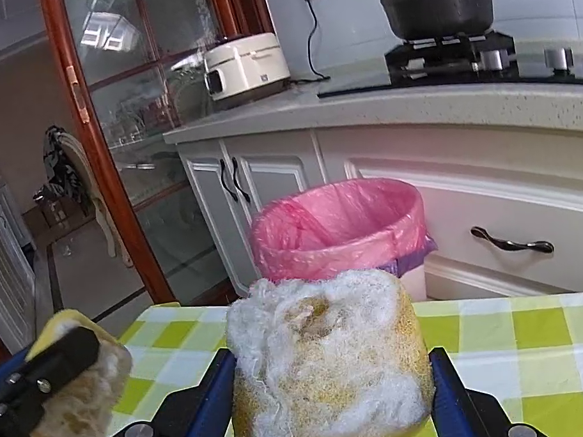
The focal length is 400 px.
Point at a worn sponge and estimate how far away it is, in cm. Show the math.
Position in the image: (334, 376)
Edges: (236, 376), (427, 358)
Size in the image = √((427 − 236)² + (376 − 358)²) = 192 px
True size ≈ 5.6 cm
Depth = focal length × true size ÷ size in the image = 400 × 5.6 ÷ 192 = 11.7 cm
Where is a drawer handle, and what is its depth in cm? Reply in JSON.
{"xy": [480, 232], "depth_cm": 54.0}
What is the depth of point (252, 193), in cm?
101.2
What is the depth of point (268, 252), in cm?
49.4
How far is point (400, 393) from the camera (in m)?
0.102
